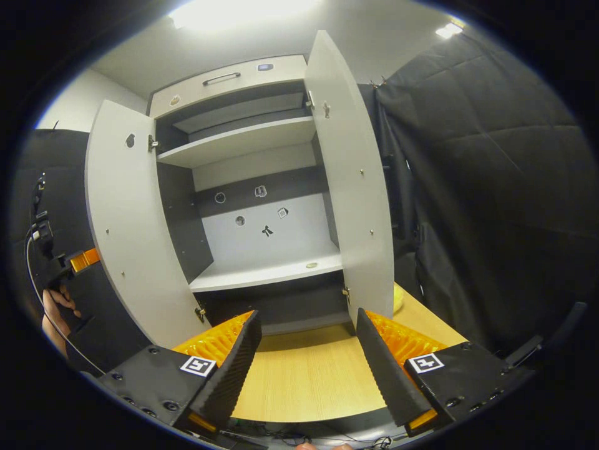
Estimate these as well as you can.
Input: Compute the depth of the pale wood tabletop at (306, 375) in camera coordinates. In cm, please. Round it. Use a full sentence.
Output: As far as I can tell, the pale wood tabletop at (306, 375) is 43 centimetres from the camera.
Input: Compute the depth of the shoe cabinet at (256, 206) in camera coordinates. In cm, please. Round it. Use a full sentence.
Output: As far as I can tell, the shoe cabinet at (256, 206) is 78 centimetres from the camera.
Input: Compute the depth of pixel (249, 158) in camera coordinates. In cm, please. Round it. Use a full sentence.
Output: As far as I can tell, pixel (249, 158) is 75 centimetres from the camera.
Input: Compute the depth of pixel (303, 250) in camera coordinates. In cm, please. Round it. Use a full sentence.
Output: As far as I can tell, pixel (303, 250) is 76 centimetres from the camera.
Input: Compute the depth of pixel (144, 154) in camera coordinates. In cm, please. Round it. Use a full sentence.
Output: As far as I can tell, pixel (144, 154) is 38 centimetres from the camera.
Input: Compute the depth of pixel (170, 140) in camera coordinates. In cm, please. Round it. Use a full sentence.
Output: As far as I can tell, pixel (170, 140) is 52 centimetres from the camera.
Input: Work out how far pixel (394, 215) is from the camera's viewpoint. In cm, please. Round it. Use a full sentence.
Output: The depth at pixel (394, 215) is 109 centimetres.
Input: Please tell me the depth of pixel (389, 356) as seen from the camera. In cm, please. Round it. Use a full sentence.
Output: In camera coordinates, pixel (389, 356) has a depth of 7 centimetres.
